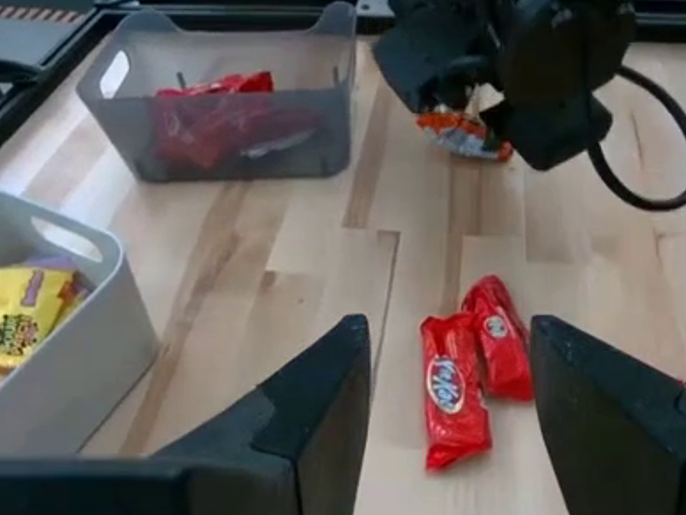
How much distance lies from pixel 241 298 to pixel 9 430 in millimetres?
146

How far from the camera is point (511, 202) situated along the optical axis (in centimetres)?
41.1

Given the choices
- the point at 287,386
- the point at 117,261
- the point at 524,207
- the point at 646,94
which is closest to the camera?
the point at 287,386

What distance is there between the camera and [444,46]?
33.0 centimetres

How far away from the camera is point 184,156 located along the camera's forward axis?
444mm

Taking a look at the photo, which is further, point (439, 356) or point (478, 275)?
point (478, 275)

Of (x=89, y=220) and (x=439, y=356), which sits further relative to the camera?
(x=89, y=220)

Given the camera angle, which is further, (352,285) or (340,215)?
(340,215)

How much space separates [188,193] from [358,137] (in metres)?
0.144

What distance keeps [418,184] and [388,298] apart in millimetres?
109

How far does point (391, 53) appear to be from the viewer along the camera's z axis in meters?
0.341

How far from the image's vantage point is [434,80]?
32.7 centimetres

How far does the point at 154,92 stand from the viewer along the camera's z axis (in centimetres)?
51.9

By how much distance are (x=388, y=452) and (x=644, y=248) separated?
22.0cm

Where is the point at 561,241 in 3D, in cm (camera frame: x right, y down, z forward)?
(15.1, -1.1, 38.2)

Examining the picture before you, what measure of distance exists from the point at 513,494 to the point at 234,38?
0.432 meters

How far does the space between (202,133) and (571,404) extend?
15.15 inches

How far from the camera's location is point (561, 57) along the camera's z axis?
0.253 metres

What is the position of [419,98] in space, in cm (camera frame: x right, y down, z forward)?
(4.6, -9.4, 33.2)

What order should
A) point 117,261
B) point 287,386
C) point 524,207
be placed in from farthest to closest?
point 524,207 > point 117,261 > point 287,386

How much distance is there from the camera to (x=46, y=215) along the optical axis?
0.341 metres

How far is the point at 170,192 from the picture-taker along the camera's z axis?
1.504ft

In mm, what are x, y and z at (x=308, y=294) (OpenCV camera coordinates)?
(-21, 24, 378)
